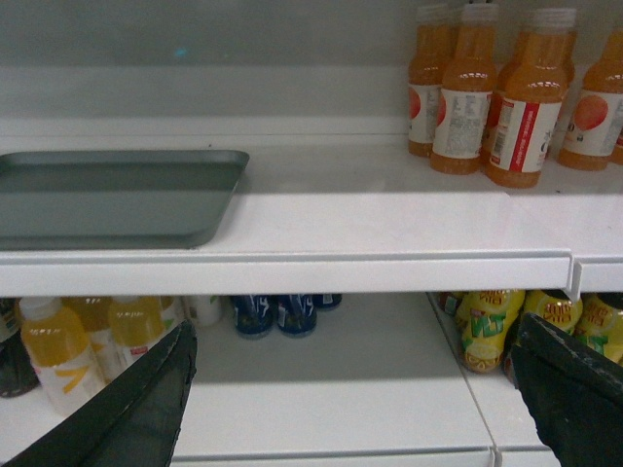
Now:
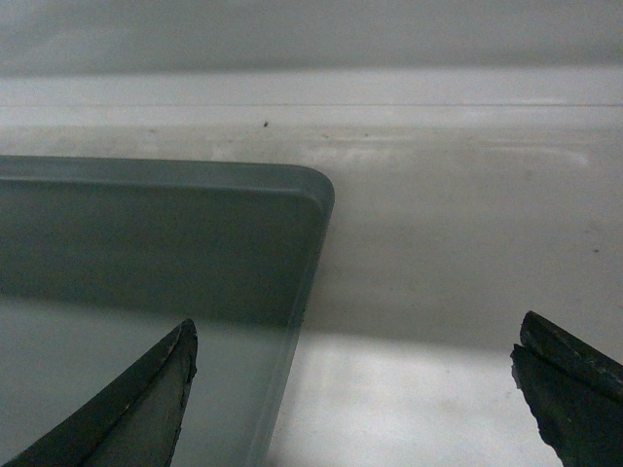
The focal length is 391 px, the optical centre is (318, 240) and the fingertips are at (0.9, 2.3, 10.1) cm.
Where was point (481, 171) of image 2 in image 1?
[316, 156]
